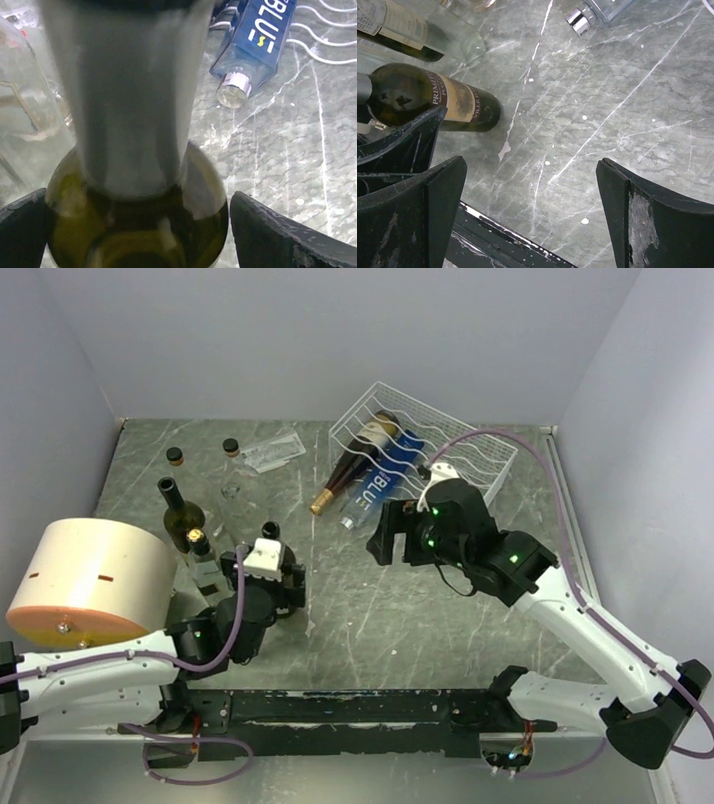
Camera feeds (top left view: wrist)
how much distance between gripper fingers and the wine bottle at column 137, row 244 1.6 inches in a straight line.
